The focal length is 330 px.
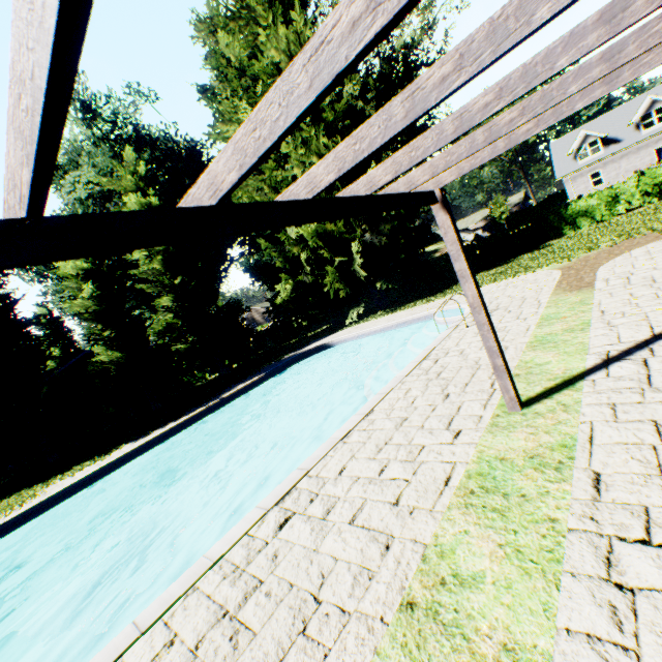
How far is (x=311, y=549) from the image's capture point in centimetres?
344

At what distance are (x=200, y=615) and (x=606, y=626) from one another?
330cm

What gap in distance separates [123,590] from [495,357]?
10.9 metres

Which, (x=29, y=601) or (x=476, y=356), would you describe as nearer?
(x=476, y=356)

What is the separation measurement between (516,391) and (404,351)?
1077 cm

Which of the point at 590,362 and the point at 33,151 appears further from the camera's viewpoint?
the point at 590,362

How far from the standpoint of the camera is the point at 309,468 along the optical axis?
5090mm

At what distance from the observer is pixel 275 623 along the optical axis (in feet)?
9.12

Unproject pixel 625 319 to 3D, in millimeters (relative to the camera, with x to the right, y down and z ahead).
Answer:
(5091, -206, 5727)

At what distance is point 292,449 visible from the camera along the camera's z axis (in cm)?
1223

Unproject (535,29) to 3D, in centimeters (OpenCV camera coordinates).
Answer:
(86, -127, 139)

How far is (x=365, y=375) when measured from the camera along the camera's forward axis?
54.0 ft

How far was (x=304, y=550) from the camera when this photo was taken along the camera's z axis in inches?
136

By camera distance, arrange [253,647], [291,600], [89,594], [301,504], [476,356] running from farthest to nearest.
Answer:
1. [89,594]
2. [476,356]
3. [301,504]
4. [291,600]
5. [253,647]

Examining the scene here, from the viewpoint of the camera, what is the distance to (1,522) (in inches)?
372

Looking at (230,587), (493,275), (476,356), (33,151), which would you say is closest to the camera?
(33,151)

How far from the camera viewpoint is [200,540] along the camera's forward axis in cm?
930

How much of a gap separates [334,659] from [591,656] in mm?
1573

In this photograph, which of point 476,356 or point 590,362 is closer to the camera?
point 590,362

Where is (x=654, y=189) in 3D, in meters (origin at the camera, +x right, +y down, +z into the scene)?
(18.17, -7.94, 18.61)

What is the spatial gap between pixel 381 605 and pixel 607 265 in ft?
37.3

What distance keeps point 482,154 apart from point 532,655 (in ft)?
14.0

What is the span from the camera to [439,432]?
4625 mm
